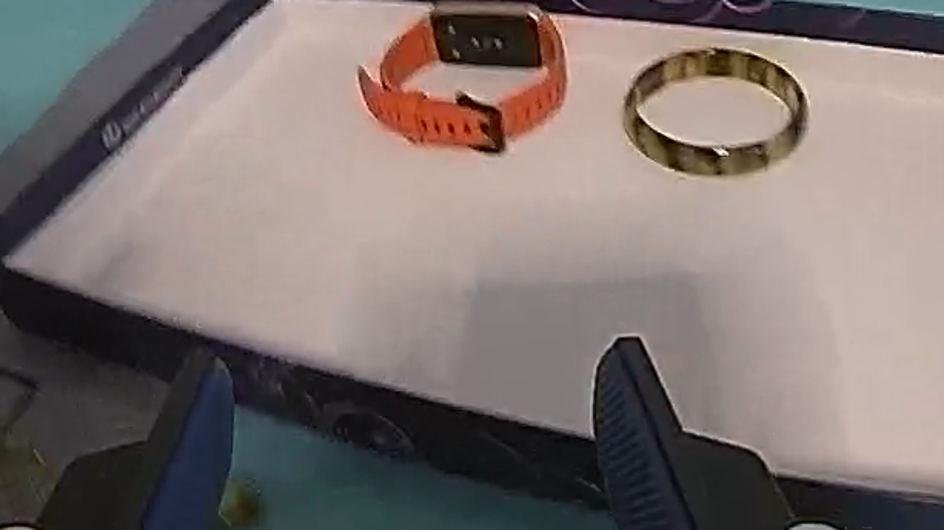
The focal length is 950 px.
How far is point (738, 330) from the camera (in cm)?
23.2
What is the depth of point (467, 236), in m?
0.28
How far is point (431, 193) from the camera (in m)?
0.30
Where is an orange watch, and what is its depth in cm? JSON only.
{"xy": [459, 36], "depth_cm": 34.5}
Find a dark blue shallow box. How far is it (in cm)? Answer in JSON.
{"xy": [48, 174], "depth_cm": 29.3}
